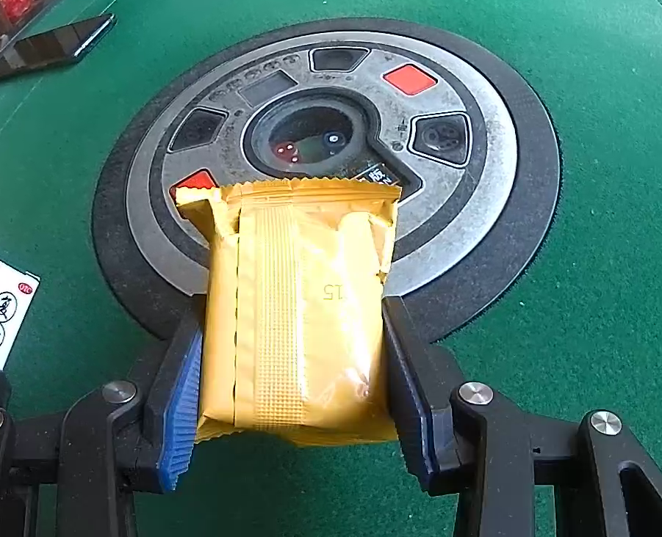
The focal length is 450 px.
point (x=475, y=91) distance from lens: 20.8 centimetres.
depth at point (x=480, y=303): 15.0 centimetres.
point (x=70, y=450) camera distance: 6.4 centimetres.
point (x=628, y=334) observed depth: 13.2 centimetres.
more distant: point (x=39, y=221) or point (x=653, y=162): Point (x=39, y=221).
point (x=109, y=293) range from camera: 17.7 centimetres.
